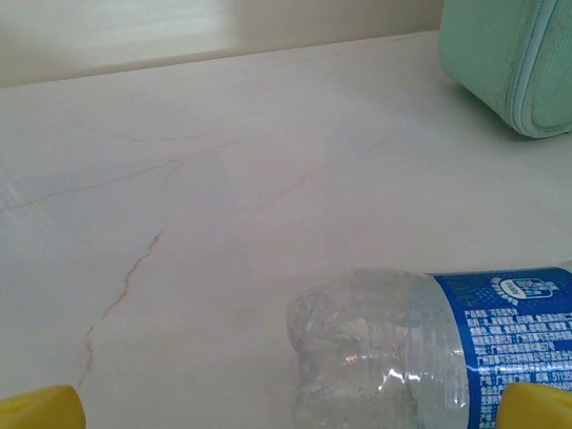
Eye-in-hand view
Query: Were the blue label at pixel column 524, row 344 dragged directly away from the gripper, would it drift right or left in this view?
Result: right
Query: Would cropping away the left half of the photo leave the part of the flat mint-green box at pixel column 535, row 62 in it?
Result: yes
